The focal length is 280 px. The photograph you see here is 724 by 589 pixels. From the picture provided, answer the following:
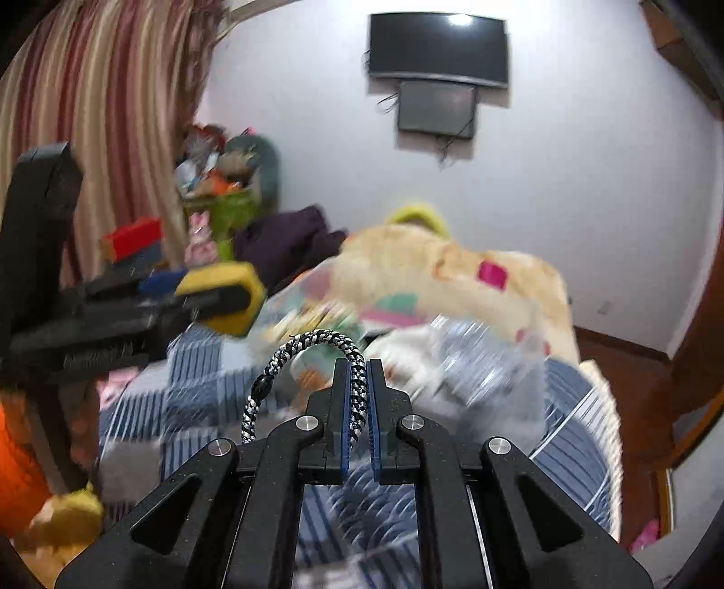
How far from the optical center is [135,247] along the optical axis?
844 millimetres

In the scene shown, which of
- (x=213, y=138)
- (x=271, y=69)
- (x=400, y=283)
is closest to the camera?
(x=400, y=283)

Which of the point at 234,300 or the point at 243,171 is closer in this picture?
the point at 234,300

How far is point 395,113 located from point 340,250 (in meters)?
0.984

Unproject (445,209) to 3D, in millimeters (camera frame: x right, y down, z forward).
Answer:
(487, -486, 1379)

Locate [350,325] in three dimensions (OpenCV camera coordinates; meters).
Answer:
(-0.003, 0.019, 0.223)

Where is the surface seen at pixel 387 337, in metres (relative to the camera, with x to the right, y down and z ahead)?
(0.027, 0.030, 0.229)

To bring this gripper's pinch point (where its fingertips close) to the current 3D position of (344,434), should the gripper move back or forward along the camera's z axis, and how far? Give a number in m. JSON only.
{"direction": "back", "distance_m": 0.055}

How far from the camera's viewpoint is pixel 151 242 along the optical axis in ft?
2.971

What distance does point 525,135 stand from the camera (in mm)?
1012

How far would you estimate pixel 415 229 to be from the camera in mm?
823

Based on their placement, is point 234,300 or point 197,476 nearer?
point 197,476

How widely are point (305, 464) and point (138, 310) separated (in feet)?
0.267

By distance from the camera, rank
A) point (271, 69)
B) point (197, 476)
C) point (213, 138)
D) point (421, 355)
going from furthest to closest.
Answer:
point (213, 138), point (271, 69), point (421, 355), point (197, 476)

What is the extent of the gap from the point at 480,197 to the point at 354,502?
1452mm

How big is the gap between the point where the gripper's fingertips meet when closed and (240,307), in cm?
7.5

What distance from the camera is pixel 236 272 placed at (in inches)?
5.91

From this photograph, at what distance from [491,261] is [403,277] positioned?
0.255 m

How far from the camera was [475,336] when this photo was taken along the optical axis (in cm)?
18.6

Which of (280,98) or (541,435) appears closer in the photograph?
(541,435)

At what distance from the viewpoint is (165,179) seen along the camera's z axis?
134.3cm

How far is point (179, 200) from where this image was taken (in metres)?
1.437

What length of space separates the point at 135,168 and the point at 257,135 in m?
0.826

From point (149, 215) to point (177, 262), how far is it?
374 millimetres

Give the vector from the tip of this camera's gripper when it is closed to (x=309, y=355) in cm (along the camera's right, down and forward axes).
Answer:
(-2.9, -0.3, 4.0)

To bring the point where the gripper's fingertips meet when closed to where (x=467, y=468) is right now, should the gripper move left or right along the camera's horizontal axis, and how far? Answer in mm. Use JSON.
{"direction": "right", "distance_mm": 31}

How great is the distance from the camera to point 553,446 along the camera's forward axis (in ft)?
0.550
